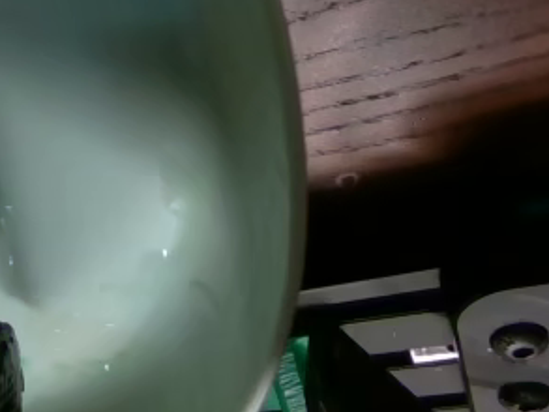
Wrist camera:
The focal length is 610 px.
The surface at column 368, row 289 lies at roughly 4.7 in from the camera.
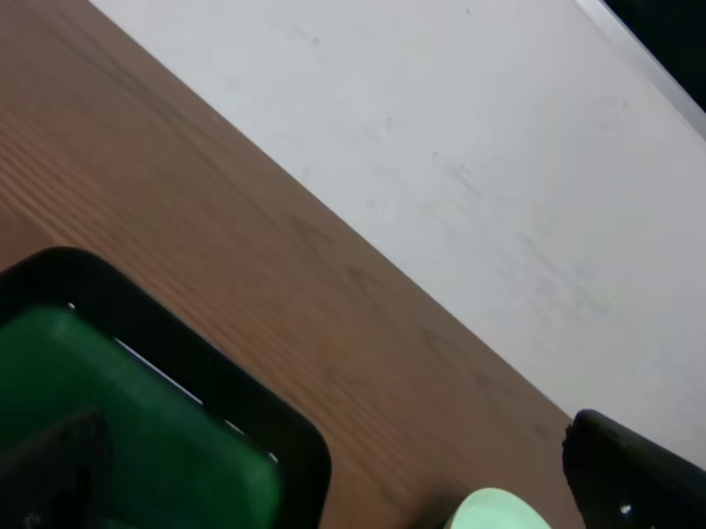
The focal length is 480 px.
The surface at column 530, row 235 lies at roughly 24.7 in from the camera.
